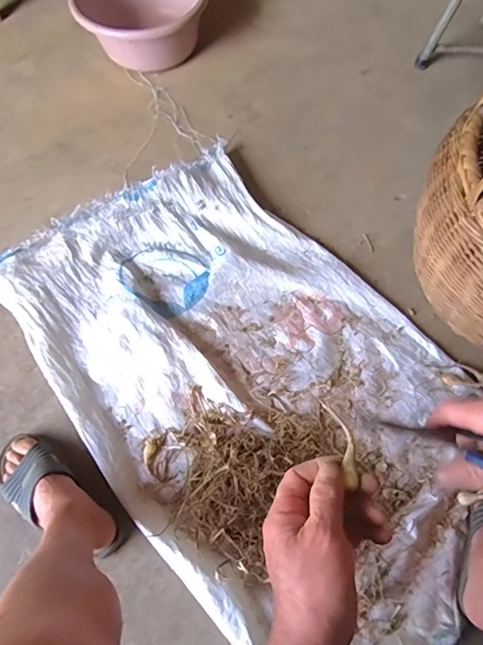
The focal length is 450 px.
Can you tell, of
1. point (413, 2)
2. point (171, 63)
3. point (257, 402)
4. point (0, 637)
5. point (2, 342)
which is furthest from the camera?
point (413, 2)

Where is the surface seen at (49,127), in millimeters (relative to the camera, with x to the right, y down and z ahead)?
(-438, -442, 1097)

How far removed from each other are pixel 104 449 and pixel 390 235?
2.227 ft

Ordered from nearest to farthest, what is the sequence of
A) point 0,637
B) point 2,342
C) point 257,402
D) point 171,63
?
point 0,637
point 257,402
point 2,342
point 171,63

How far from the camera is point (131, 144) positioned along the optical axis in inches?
41.53

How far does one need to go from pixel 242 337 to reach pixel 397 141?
0.620m

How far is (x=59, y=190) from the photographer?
99.2 centimetres

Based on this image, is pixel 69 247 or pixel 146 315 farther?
pixel 69 247

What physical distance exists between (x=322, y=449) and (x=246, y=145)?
689 mm

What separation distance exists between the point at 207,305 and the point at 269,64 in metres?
0.702

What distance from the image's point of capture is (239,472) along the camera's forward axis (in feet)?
2.230

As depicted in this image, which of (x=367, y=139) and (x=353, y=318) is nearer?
(x=353, y=318)

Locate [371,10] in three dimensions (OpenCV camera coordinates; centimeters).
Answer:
(34.0, -79.8, 121.5)

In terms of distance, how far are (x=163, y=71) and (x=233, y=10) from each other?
0.285 metres

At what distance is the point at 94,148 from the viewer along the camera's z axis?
105.2 cm

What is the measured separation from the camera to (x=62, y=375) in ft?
2.583

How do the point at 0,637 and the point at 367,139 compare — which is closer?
the point at 0,637

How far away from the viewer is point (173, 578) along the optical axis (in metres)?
0.635

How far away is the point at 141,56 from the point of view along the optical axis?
1.121 meters

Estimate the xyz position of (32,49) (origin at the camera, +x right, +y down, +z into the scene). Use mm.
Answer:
(-532, -692, 1245)

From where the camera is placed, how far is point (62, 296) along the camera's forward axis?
863 millimetres

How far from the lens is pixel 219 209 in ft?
3.051

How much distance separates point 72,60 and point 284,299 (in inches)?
34.78
